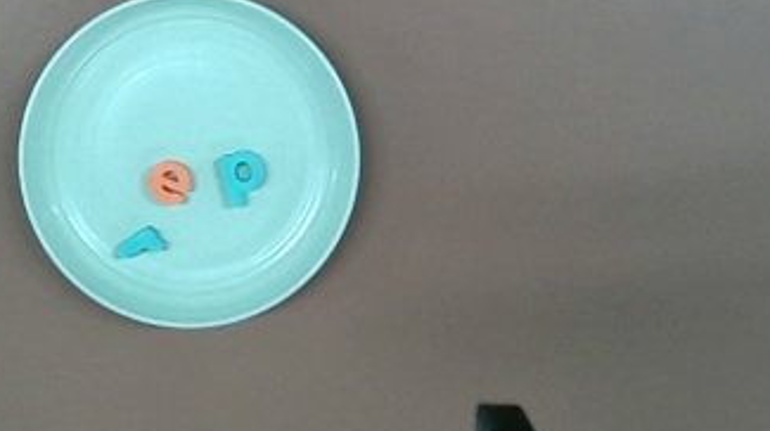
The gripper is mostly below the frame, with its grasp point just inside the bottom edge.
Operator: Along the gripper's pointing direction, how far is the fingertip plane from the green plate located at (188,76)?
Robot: 394 mm along the approach axis.
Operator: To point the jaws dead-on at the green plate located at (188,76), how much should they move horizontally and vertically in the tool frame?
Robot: Slide 38 mm to the left and 23 mm up.
